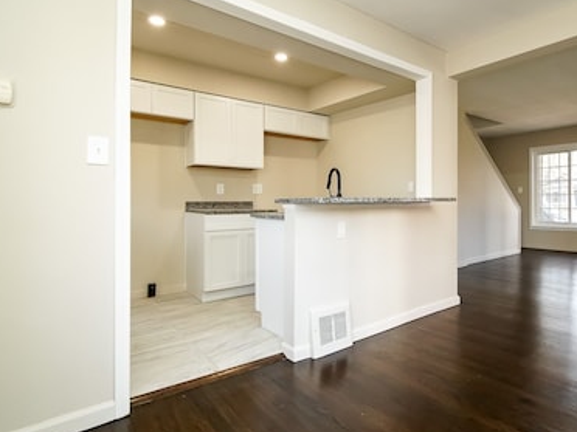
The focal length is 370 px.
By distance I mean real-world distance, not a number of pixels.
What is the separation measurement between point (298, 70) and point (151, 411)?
3.74m

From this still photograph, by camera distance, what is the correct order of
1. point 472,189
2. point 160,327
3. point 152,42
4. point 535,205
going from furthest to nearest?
point 535,205, point 472,189, point 152,42, point 160,327

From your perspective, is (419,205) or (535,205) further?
(535,205)

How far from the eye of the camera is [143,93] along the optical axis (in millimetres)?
4143

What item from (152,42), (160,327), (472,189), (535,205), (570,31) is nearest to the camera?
(570,31)

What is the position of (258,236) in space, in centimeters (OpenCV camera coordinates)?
(-22, 18, 332)

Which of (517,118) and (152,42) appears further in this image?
(517,118)

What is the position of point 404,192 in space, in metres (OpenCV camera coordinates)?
(1.45, -0.29, 4.32)

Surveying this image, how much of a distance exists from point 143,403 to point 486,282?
3982 mm

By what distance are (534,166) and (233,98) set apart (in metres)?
6.27

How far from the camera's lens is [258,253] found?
10.9 ft

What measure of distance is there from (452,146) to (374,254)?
1.45 meters

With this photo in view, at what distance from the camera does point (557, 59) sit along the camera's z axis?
339 centimetres

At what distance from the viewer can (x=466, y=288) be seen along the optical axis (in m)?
4.12

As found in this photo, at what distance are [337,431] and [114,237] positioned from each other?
141 centimetres

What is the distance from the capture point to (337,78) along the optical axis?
182 inches

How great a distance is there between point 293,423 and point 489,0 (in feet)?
9.95

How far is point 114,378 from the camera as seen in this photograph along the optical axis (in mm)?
2003

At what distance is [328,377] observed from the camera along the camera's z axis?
2238 millimetres

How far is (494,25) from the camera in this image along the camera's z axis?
2.80 meters

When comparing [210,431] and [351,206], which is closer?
[210,431]

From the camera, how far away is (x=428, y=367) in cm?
221

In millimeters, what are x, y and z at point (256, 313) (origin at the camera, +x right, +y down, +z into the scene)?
(-246, 914, 3576)
